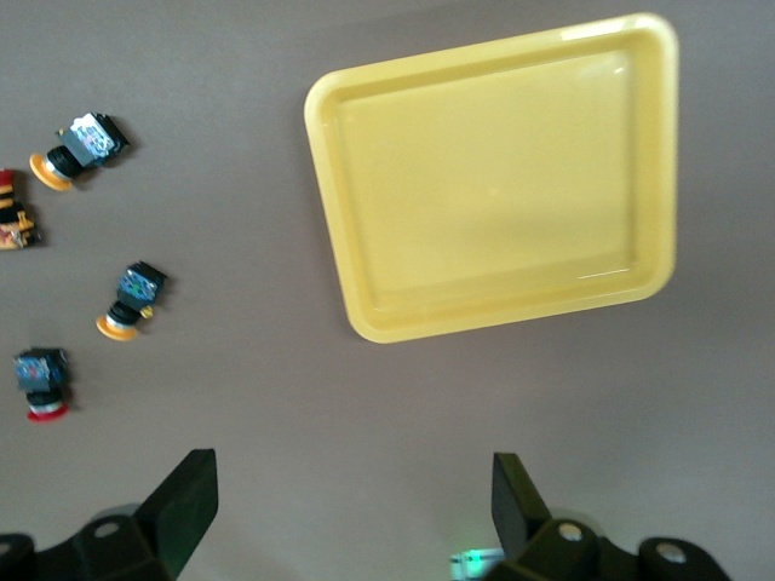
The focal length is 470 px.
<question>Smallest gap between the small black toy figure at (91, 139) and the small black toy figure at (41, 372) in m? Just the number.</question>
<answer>0.180</answer>
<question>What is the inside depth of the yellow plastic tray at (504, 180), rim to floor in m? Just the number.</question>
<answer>0.027</answer>
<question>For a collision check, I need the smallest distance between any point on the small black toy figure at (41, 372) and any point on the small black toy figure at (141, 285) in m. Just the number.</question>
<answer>0.070</answer>
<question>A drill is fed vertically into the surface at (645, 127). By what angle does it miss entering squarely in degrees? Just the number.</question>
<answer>61</answer>
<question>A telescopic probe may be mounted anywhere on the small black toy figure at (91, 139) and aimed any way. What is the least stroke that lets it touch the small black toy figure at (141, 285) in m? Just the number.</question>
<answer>0.091</answer>
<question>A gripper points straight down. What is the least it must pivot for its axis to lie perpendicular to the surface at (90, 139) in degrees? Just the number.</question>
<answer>4</answer>
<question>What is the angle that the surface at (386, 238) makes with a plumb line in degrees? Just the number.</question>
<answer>89</answer>
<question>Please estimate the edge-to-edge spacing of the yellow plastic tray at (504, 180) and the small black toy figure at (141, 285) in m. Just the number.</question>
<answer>0.179</answer>
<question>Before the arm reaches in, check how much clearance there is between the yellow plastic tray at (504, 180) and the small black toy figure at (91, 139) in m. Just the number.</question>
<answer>0.174</answer>
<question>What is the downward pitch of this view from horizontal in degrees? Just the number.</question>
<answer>72</answer>
